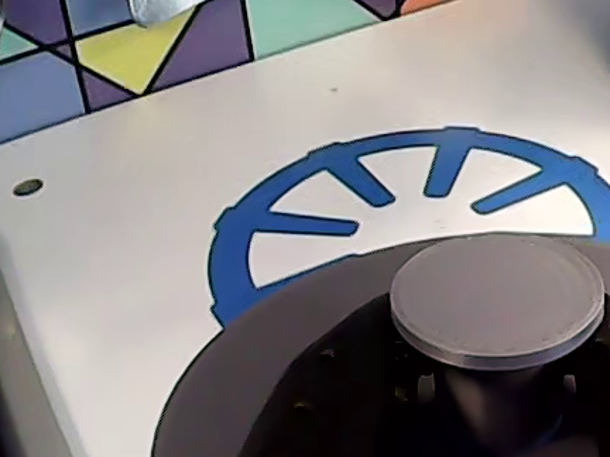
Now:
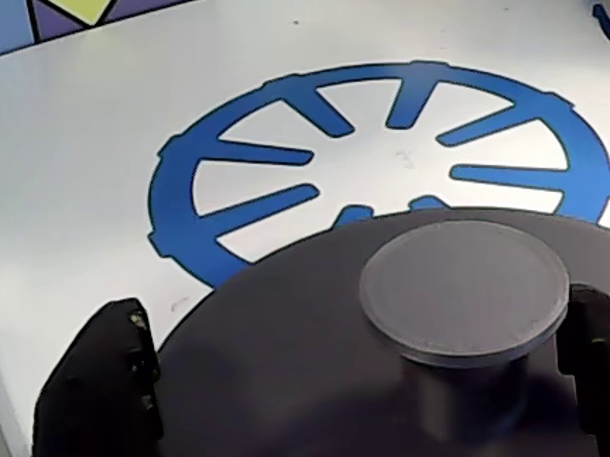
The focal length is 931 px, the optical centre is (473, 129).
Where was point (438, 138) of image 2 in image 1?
[473, 206]
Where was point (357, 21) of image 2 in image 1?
[391, 86]
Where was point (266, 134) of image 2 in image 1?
[313, 205]
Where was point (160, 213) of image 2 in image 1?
[220, 286]
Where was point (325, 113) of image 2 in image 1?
[367, 182]
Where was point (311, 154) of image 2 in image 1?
[356, 224]
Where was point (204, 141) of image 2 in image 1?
[256, 213]
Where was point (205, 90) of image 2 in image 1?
[253, 161]
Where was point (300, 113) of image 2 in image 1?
[343, 183]
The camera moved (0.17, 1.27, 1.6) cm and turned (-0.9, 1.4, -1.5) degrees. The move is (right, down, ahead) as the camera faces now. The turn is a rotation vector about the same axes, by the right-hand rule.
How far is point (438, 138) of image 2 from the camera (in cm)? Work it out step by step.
Match in image 1: (473, 206)
Lens distortion: small
With the camera's turn undone = (473, 206) rotated by (0.9, -1.4, 1.5) degrees = (448, 191)
Disparity in y = 191 - 138 = 53 px
Pixels from centre = 191 - 129 = 62 px
Depth = (focal length * move down - pixels from centre * move ahead) / disparity = (931 * 1.27 - 62 * 1.6) / 53 = (1182.37 - 99.2) / 53 = 1083.17 / 53 = 20.4 cm
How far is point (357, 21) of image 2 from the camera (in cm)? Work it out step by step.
Match in image 1: (391, 86)
Lens distortion: small
With the camera's turn undone = (391, 86) rotated by (0.9, -1.4, 1.5) degrees = (369, 69)
Disparity in y = 69 - 21 = 48 px
Pixels from centre = 69 - 129 = -60 px
Depth = (focal length * move down - pixels from centre * move ahead) / disparity = (931 * 1.27 - (-60) * 1.6) / 48 = (1182.37 - (-96)) / 48 = 1278.37 / 48 = 26.6 cm
